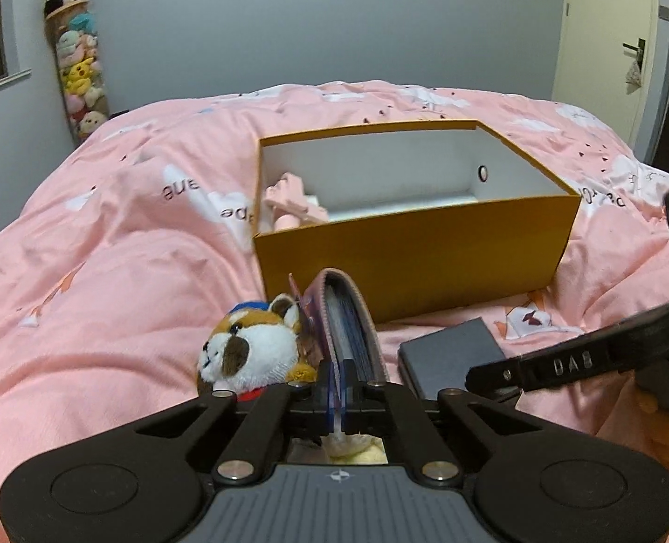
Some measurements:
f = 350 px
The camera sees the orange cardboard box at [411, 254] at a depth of 26.7 cm.
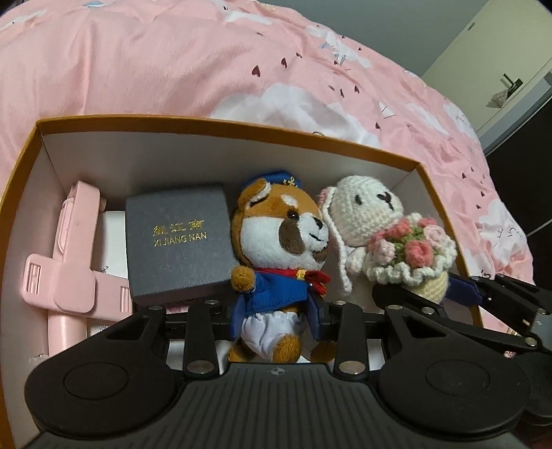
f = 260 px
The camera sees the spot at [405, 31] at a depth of 139.7 cm.
